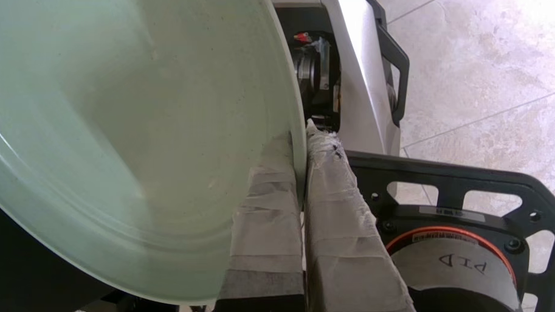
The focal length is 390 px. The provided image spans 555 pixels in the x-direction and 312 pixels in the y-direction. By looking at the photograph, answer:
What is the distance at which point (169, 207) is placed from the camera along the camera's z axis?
186 mm

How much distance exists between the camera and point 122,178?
0.191 metres

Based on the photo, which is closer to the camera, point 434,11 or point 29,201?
point 29,201

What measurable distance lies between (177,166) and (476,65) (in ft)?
3.234

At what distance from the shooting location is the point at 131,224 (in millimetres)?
192

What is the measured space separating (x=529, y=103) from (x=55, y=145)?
1083 mm

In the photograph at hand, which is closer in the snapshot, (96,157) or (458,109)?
(96,157)

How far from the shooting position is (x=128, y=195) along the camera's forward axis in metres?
0.192

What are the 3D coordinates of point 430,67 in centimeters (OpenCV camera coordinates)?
(38.8, -22.4, 101.3)

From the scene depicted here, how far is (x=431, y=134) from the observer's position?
1.093m

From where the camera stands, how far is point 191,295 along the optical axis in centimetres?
16.8

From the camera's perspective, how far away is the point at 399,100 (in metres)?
0.878

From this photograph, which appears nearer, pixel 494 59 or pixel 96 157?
pixel 96 157

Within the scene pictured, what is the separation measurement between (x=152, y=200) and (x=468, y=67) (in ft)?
3.237

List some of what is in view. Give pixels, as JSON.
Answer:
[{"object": "mint-green plate", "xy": [83, 120]}]

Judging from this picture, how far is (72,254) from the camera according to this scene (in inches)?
7.28

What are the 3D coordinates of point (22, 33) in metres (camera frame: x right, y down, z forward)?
(-0.111, -0.053, 0.168)

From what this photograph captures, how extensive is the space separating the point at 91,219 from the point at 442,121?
3.385 feet
